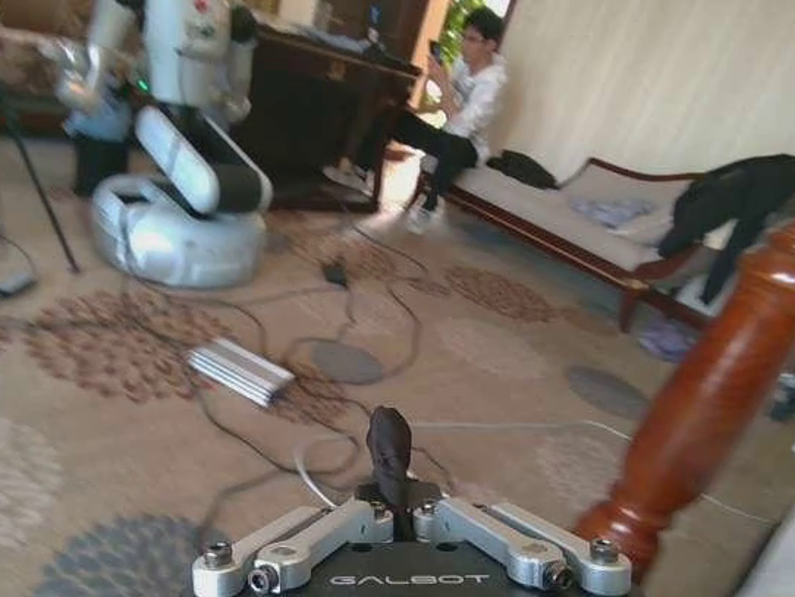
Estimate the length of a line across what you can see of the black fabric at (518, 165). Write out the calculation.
Real size ≈ 44.6 cm
Opposite edges: (497, 155), (557, 185)
Size in the image = √((557 - 497)² + (185 - 155)²) = 67 px
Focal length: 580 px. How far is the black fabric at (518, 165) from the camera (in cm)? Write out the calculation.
Depth = focal length × real size / size in the image = 580 × 44.6 / 67 = 386.1 cm
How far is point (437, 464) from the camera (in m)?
1.522
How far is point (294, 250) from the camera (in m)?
2.567
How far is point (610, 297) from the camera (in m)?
3.374
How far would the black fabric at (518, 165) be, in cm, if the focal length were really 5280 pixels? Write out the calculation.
Depth = focal length × real size / size in the image = 5280 × 44.6 / 67 = 3514.7 cm
